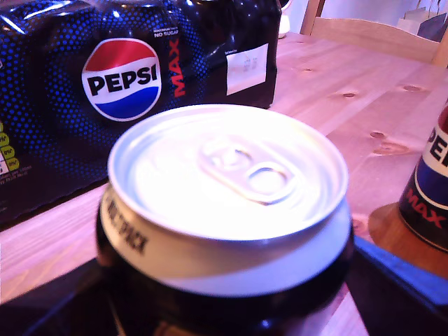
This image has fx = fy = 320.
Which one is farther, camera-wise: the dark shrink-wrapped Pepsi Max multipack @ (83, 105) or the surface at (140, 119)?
The surface at (140, 119).
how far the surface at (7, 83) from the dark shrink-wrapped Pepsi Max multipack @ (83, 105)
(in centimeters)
4.3cm.
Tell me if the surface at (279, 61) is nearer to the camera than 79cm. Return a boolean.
True
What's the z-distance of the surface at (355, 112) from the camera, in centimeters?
37.3cm.
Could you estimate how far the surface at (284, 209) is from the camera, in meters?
0.084m.
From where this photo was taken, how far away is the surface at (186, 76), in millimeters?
257mm.
